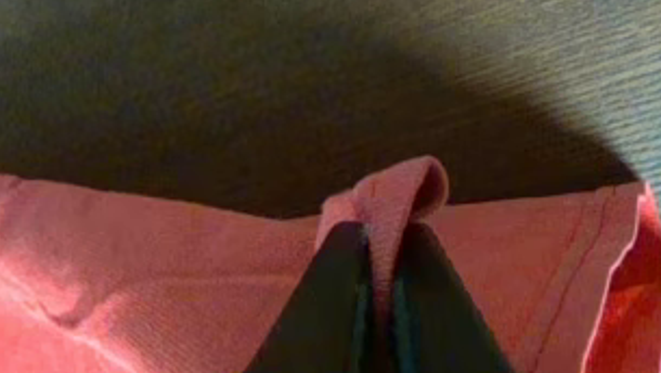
The spot at (438,363) has a depth from the camera of 6.6 cm.
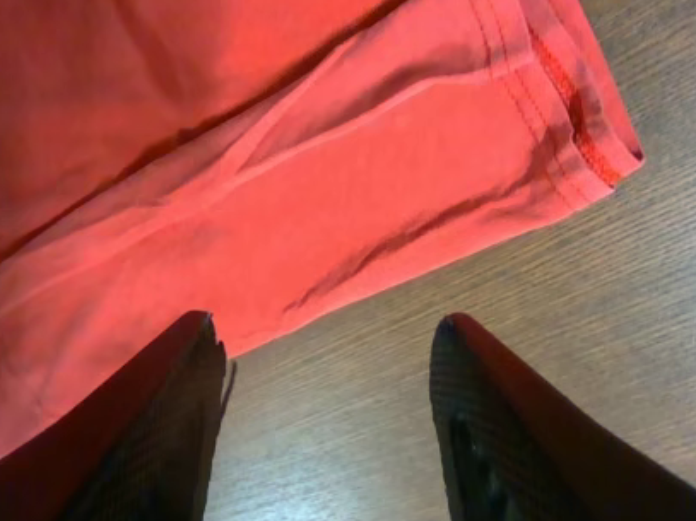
The spot at (5,327) has a depth from the camera of 32.9 cm.
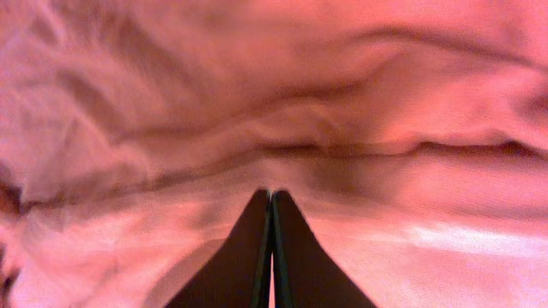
The spot at (191,254) has a depth from the camera of 16.6 cm.
